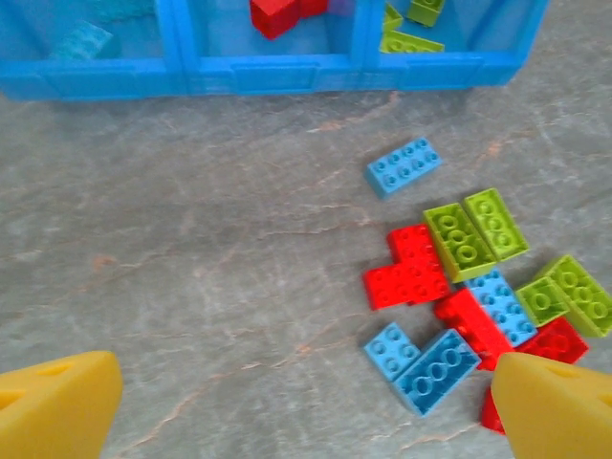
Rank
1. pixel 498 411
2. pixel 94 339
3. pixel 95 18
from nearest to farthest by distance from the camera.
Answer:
pixel 498 411, pixel 94 339, pixel 95 18

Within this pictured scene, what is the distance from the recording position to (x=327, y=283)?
31.9cm

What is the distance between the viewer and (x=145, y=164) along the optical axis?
0.339 m

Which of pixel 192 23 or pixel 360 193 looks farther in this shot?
pixel 360 193

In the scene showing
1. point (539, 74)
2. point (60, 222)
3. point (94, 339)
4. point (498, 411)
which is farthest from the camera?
point (539, 74)

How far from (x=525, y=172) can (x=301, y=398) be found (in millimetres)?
301

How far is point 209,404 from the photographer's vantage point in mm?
283

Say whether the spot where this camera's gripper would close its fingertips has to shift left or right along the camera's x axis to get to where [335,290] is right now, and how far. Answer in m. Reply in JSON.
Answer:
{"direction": "right", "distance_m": 0.027}

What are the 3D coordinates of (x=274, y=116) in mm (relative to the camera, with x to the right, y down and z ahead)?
(-26, -111, 366)

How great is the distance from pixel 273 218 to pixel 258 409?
155 mm

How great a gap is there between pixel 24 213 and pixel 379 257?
0.306m

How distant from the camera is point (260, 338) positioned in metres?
0.301

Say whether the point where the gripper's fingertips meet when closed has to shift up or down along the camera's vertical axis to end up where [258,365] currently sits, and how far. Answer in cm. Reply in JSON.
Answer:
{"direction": "down", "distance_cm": 7.1}

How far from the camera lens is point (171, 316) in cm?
30.0

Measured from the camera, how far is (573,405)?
0.068m

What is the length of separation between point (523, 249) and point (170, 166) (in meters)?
0.324

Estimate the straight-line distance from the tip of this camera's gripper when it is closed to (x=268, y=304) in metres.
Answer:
0.219

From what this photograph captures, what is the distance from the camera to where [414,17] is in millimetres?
405

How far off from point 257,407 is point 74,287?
17.5cm

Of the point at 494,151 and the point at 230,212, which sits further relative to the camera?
the point at 494,151

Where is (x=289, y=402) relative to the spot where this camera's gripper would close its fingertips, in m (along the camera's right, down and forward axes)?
(-0.010, 0.097, 0.194)

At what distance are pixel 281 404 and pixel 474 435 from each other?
0.153m

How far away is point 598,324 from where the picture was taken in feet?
1.013

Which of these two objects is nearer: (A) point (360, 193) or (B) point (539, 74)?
(A) point (360, 193)

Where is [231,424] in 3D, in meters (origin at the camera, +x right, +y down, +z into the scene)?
(-0.052, 0.145, 0.280)

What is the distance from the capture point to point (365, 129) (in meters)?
0.370

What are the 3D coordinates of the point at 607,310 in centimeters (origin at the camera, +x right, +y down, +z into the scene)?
(25.8, 6.7, 31.3)
